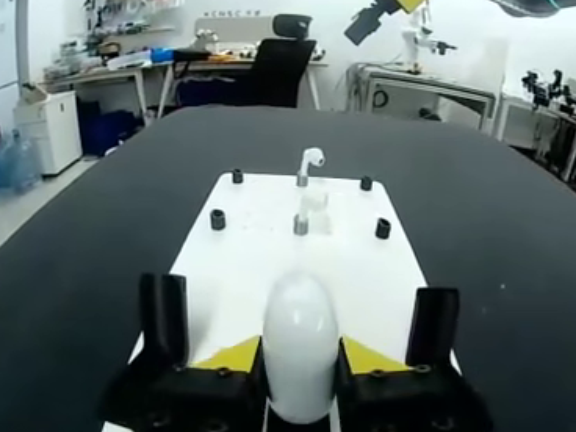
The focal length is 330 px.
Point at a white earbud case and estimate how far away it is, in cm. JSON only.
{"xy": [299, 318], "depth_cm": 10.6}
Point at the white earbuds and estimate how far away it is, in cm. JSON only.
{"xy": [313, 155], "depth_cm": 29.1}
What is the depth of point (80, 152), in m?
2.36
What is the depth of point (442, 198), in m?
0.33
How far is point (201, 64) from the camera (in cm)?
227.8
